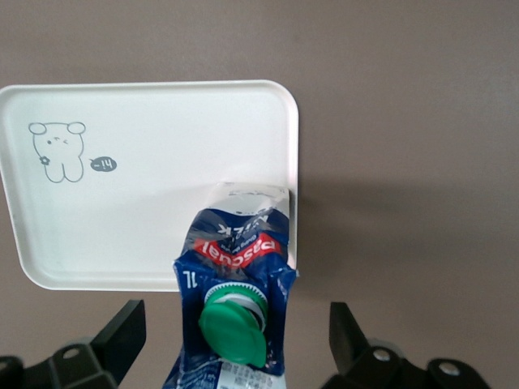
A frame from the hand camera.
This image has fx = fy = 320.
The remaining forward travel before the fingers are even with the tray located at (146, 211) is 179 millimeters.
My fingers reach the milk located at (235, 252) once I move 3 millimeters to the left, 29 millimeters up and 6 millimeters forward.
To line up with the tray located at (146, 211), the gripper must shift left.
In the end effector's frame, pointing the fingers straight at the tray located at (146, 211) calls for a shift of 112 millimeters to the left and 23 millimeters up.
